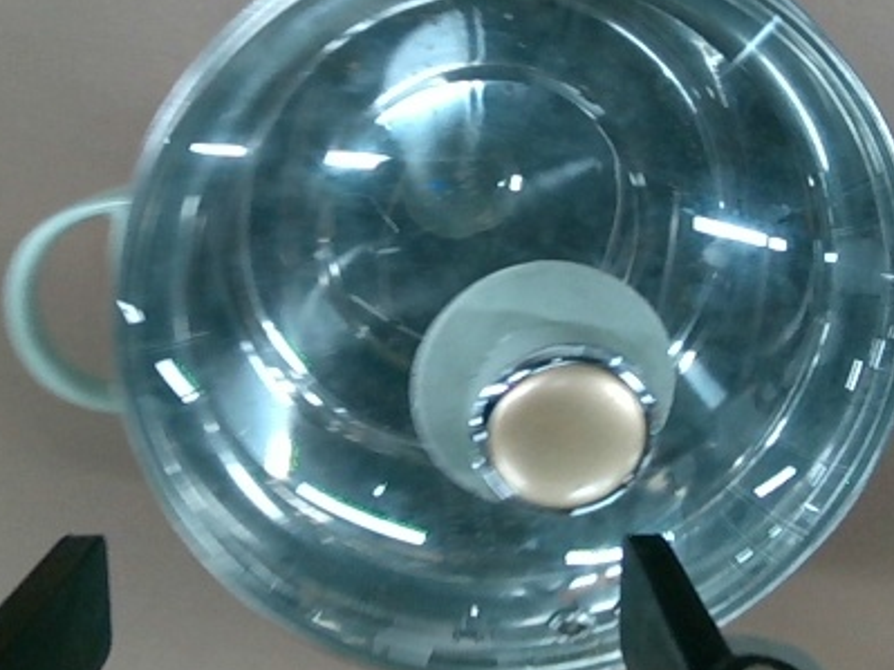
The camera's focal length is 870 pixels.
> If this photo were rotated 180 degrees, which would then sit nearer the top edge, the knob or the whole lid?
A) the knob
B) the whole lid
A)
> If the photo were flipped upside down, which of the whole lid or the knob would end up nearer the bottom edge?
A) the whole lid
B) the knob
A)
